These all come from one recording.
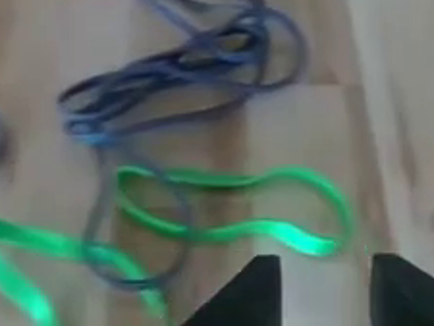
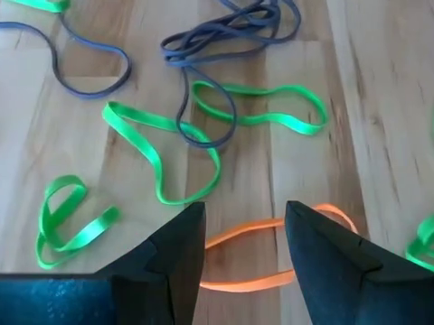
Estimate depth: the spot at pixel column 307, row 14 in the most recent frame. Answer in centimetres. 19.3 cm
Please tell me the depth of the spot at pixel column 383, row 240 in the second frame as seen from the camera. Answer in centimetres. 13.4 cm
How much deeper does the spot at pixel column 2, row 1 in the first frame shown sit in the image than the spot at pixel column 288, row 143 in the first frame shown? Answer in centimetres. 3.8 cm
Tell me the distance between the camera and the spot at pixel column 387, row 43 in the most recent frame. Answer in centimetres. 18.2 cm
